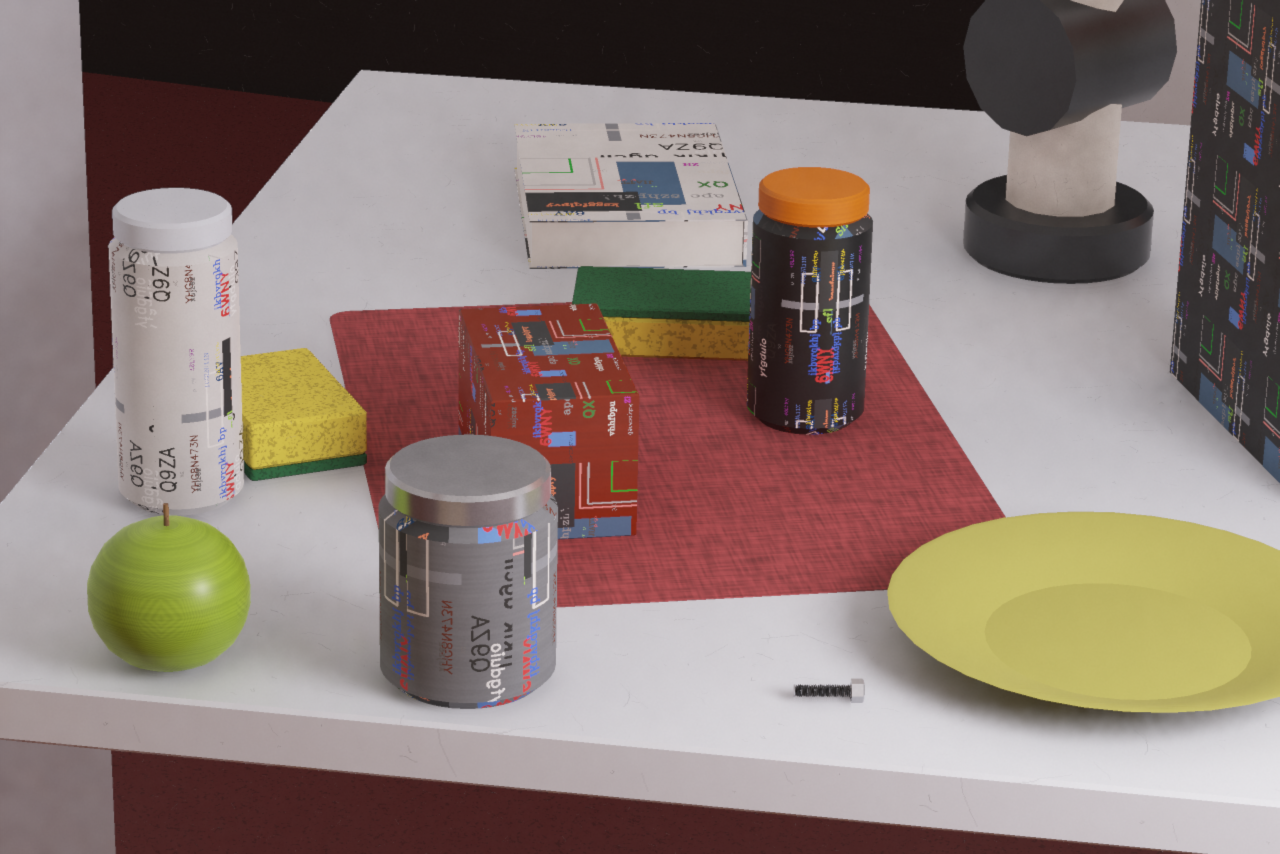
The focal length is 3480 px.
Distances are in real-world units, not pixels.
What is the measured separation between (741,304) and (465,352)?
220 mm

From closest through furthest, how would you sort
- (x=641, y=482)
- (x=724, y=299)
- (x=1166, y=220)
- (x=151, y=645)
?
(x=151, y=645), (x=641, y=482), (x=724, y=299), (x=1166, y=220)

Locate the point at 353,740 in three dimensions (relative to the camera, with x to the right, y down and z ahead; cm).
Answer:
(-12.5, 13.7, 152.2)

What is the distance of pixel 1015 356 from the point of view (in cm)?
193.4

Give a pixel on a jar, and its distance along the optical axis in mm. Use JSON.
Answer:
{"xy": [176, 350], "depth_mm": 1672}

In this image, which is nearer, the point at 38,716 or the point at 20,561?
the point at 38,716

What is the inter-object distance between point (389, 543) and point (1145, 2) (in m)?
0.725

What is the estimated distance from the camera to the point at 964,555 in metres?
1.646

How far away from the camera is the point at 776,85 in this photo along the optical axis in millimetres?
5049

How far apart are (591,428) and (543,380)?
35 mm

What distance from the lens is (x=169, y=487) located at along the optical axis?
1.699 m

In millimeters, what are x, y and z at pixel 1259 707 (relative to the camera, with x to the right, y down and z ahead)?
(275, 125, 1543)

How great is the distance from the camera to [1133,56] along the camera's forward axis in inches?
79.48

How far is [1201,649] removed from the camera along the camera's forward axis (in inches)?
62.40

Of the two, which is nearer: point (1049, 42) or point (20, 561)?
point (20, 561)

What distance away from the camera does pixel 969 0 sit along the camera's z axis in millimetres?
4908

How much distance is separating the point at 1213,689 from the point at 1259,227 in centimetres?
32.4

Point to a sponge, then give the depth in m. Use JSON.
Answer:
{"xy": [671, 310], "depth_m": 1.907}

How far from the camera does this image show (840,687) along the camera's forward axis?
1537mm
